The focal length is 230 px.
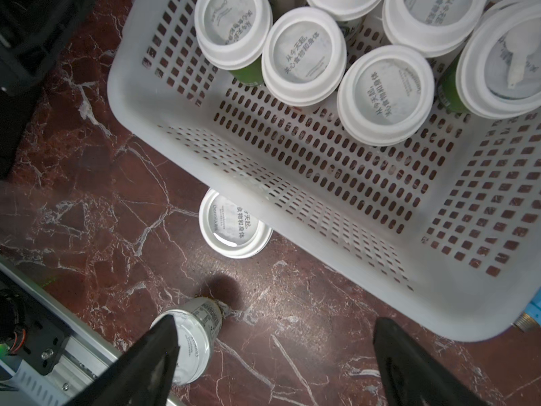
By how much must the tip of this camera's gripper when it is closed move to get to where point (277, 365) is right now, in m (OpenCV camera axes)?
(0.006, 0.136, 0.185)

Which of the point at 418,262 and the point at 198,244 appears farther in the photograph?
the point at 198,244

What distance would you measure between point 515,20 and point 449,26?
0.124 ft

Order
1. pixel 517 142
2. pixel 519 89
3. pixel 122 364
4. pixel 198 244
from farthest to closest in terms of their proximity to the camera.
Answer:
1. pixel 198 244
2. pixel 517 142
3. pixel 519 89
4. pixel 122 364

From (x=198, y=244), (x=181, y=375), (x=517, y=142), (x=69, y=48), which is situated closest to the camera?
(x=517, y=142)

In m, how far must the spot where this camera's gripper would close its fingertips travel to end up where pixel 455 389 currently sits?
0.059

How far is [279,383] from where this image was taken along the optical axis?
281mm

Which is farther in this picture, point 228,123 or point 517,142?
point 228,123

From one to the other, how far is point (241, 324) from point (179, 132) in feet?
0.732

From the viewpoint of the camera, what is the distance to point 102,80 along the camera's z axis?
322 millimetres

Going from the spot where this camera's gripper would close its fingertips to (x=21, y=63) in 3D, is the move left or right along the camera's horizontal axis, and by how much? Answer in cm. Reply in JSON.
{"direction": "left", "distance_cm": 12.8}

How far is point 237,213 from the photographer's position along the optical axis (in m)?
0.218

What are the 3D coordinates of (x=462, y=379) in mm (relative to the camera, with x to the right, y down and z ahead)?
(207, 177, 245)

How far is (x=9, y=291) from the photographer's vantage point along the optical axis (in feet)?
1.106

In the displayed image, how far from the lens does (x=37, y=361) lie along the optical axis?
0.331m

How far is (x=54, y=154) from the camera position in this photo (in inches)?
13.31

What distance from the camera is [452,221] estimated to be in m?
0.210

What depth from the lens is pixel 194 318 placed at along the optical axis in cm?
23.8

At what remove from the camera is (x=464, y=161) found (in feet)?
0.748

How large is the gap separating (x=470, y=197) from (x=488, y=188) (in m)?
0.014

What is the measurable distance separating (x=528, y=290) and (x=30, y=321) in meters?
0.553

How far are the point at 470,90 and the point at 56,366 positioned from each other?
57.6cm

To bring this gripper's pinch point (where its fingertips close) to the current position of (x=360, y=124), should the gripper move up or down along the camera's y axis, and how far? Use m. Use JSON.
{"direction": "up", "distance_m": 0.107}

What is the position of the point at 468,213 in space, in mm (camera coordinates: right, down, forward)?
(175, 8, 198)

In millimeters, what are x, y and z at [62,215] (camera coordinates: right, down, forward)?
(-303, 17, 336)

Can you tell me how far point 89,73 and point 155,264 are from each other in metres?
0.268

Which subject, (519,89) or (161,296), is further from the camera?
(161,296)
